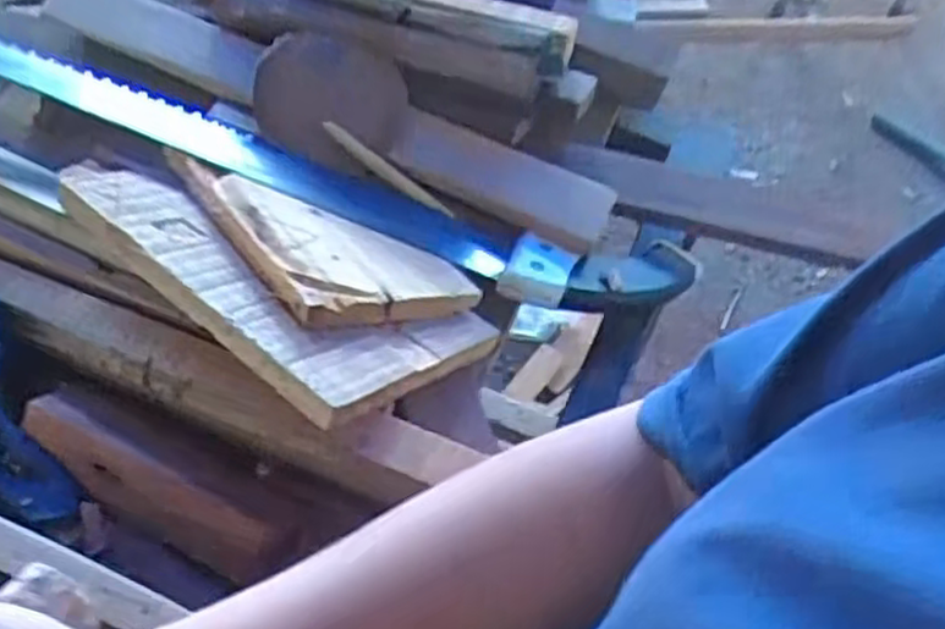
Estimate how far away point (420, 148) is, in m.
0.584
